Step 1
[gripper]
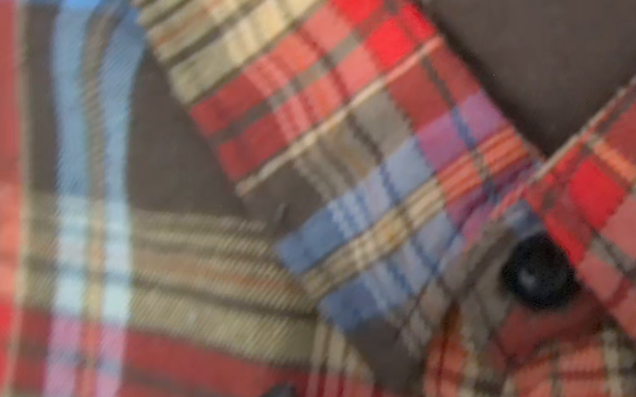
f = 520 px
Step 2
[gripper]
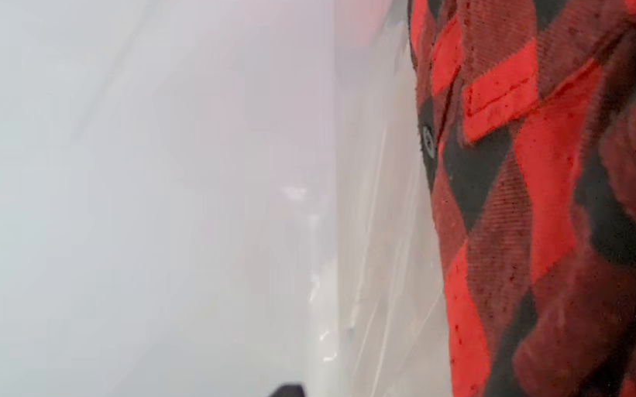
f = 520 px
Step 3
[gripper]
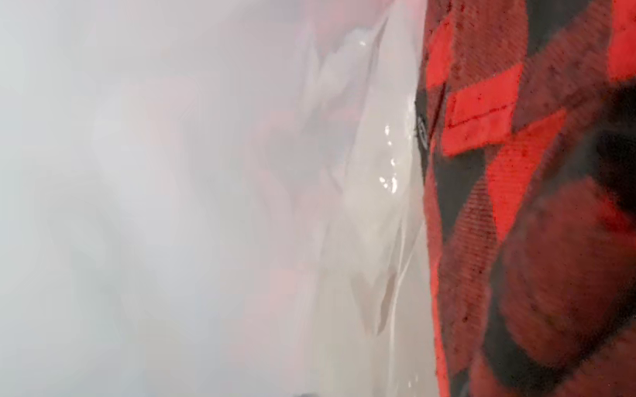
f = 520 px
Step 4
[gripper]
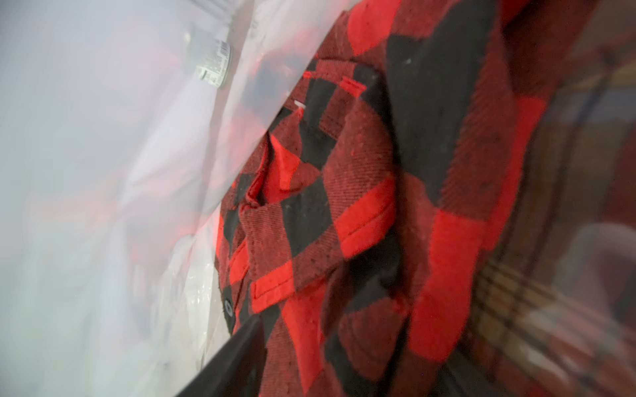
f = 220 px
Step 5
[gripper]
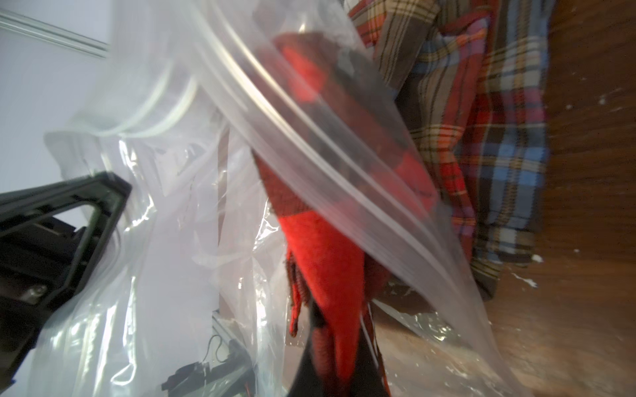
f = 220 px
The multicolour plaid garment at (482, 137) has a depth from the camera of 154 millimetres.
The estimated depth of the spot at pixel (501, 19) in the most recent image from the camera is 145 millimetres.
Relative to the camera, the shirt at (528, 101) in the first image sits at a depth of 88 millimetres.
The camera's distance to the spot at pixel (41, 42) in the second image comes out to 494 millimetres.
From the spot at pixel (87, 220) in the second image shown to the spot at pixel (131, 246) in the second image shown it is 41 millimetres.
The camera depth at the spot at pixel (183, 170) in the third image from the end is 600 millimetres.
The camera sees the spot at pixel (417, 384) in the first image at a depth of 100 millimetres.
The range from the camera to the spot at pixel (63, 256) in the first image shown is 135 millimetres.
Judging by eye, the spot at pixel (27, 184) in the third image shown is 597 millimetres from the camera.
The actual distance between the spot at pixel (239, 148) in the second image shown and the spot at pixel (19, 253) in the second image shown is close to 195 millimetres.
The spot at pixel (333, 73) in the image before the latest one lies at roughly 107 millimetres from the camera.
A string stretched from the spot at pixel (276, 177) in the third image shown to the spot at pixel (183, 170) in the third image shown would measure 91 millimetres.
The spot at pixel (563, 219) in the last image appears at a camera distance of 133 millimetres.
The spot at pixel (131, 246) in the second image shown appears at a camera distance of 495 millimetres.
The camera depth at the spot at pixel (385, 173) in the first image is 95 millimetres.
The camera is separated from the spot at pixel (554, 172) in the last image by 137 millimetres.
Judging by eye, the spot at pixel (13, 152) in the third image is 580 millimetres from the camera.
